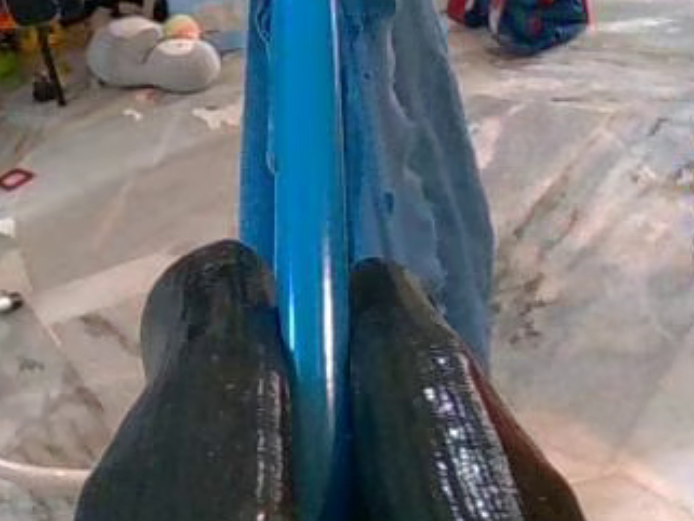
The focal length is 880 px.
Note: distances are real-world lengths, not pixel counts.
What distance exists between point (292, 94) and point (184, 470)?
0.05 metres

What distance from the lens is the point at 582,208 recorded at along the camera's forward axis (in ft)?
4.65

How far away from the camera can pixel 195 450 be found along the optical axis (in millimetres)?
62

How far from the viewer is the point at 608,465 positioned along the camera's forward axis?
3.354 ft

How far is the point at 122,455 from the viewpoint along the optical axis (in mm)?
64

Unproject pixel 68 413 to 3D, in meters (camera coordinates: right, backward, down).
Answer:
(-0.382, -1.152, 0.212)

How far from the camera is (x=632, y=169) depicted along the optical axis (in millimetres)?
1490

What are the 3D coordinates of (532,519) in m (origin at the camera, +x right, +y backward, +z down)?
(0.013, -0.062, 0.018)

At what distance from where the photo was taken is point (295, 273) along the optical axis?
0.275 ft

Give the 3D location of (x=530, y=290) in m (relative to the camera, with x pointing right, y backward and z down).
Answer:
(0.252, -1.266, 0.044)

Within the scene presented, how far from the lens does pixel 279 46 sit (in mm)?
106

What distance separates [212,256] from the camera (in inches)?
3.50

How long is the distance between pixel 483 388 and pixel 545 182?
1450 mm

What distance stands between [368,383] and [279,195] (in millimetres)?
26

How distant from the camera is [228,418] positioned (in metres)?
0.07
